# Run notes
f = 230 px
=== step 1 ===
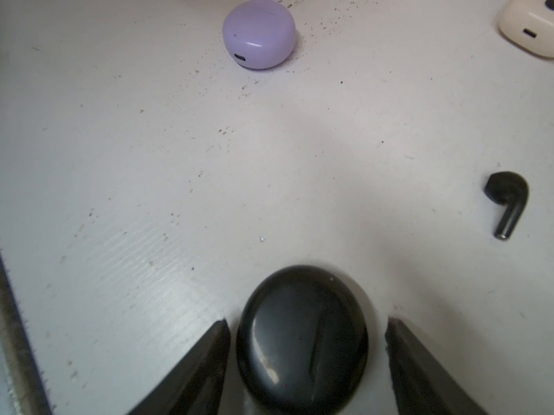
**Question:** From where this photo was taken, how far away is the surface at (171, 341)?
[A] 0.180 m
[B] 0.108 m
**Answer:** B

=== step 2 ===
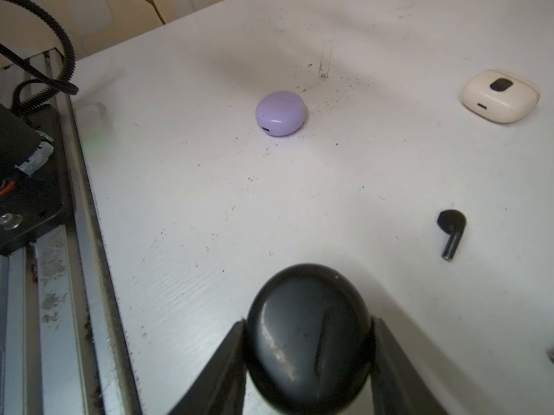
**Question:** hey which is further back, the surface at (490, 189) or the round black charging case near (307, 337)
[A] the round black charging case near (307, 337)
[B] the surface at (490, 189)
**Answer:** B

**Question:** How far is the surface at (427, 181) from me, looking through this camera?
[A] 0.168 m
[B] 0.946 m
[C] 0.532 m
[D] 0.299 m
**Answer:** A

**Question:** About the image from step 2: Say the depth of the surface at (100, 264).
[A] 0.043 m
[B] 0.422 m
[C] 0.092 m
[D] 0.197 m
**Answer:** D

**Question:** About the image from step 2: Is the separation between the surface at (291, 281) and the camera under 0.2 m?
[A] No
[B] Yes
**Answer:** B

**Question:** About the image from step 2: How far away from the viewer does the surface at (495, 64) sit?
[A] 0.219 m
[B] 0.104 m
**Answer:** A

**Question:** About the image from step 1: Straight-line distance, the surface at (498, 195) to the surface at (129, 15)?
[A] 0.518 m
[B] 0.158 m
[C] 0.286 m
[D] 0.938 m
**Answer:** C

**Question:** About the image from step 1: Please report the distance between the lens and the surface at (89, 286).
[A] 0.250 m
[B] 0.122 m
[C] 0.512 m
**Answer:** B

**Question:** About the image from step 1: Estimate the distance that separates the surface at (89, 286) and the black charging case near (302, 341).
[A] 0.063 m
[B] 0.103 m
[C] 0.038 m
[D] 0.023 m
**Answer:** B

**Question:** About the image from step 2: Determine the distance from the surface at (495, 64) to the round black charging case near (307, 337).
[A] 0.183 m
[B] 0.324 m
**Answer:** B

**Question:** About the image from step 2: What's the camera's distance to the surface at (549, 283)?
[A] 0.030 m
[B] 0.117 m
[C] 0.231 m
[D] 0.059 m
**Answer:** B

